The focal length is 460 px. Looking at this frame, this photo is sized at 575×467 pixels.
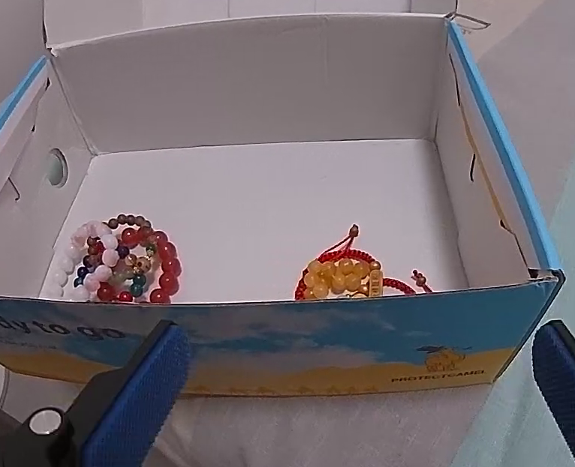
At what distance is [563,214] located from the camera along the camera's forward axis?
1.026ft

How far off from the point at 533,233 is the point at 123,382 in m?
0.165

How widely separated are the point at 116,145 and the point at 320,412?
299 millimetres

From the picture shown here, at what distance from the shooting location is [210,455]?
0.265 metres

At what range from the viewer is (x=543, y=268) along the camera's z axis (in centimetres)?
16.5

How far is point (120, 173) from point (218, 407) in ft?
0.757

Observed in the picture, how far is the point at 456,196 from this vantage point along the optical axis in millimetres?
311

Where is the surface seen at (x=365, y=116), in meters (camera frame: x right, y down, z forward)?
(0.063, -0.097, 0.369)

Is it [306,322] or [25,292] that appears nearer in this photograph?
[306,322]

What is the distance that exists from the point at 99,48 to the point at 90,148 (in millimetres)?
109

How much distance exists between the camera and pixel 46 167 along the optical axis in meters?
0.344

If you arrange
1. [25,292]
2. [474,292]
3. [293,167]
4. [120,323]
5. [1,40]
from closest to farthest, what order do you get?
[474,292], [120,323], [25,292], [293,167], [1,40]

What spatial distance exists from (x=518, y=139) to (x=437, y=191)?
0.111 meters

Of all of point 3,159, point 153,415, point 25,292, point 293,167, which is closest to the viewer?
point 153,415

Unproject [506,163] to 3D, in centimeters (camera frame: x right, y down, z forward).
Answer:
(10.4, -3.4, 20.2)

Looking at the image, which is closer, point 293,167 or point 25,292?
point 25,292

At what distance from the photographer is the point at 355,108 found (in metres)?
0.363

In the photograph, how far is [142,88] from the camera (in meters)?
0.359

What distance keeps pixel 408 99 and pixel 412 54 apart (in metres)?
0.041

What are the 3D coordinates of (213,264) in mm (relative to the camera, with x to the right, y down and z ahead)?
(-52, 22, 324)

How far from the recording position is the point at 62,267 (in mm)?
338

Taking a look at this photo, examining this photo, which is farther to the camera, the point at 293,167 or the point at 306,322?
the point at 293,167

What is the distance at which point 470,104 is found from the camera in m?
0.254
